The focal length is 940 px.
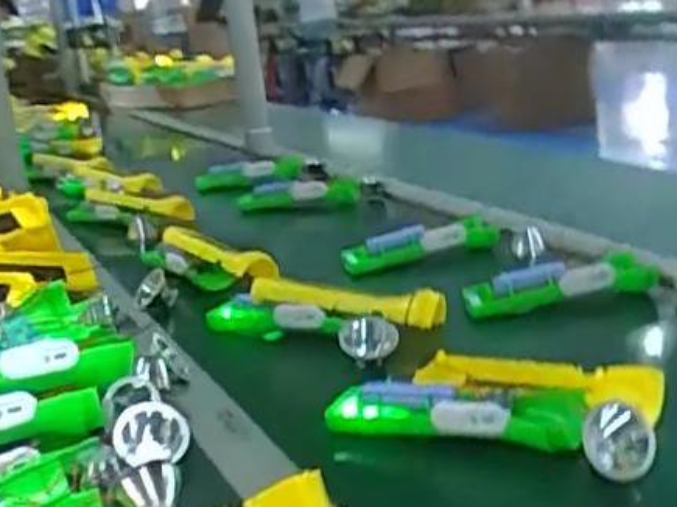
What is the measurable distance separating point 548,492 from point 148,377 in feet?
0.957

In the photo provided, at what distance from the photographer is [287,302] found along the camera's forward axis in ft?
2.730

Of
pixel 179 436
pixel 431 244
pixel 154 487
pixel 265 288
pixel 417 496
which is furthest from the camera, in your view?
pixel 431 244

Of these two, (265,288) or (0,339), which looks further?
(265,288)

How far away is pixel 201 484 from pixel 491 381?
0.688 ft

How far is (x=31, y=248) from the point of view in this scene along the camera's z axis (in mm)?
1058

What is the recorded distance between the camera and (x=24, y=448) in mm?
595

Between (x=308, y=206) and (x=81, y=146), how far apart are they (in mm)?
1007

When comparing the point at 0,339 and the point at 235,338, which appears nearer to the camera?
the point at 0,339

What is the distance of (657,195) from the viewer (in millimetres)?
1640

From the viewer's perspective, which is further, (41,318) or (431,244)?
(431,244)

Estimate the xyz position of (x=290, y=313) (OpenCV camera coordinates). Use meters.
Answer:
(-0.043, 0.053, 0.835)

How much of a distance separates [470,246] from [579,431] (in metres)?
0.499

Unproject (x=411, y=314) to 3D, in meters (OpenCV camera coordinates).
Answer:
(0.061, 0.051, 0.779)

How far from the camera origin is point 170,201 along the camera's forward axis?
1.322m

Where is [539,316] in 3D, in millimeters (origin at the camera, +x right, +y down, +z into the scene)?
(179, 56, 837)

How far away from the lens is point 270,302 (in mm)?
846

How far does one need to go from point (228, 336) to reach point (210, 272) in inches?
6.12

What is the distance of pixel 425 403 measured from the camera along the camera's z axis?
608 mm

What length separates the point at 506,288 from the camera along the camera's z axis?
821 mm

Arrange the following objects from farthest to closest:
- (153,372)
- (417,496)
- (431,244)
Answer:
(431,244) → (417,496) → (153,372)

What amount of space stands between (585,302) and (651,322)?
6.1 cm

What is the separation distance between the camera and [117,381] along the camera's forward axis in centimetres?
64.7
